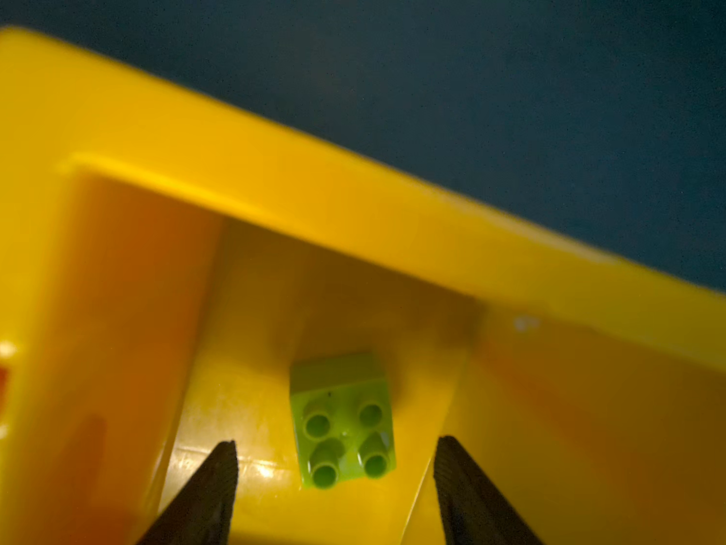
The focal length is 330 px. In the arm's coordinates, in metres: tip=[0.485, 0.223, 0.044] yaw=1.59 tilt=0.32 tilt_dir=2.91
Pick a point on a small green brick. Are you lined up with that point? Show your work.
Small green brick: at (340, 397)
Where the gripper would land: (322, 456)
Error right in the image ~ 0.006 m
Error up in the image ~ 0.015 m
Image right, in the arm's axes = (cos(yaw), sin(yaw)) = (cos(1.59), sin(1.59)) = (-0.019, 1.000)
Image up, in the arm's axes = (-sin(yaw), cos(yaw)) = (-1.000, -0.019)
Move = error right * image right + error up * image up = 0.006 * (-0.019, 1.000) + 0.015 * (-1.000, -0.019) = (-0.015, 0.006) m
Goal = tip + move = (0.485, 0.223) + (-0.015, 0.006) = (0.470, 0.229) m
Length of the move = sqrt((-0.015)**2 + 0.006**2) = 0.016 m
Lined up (within 0.02 m)? 0.016 < 0.02, so yes
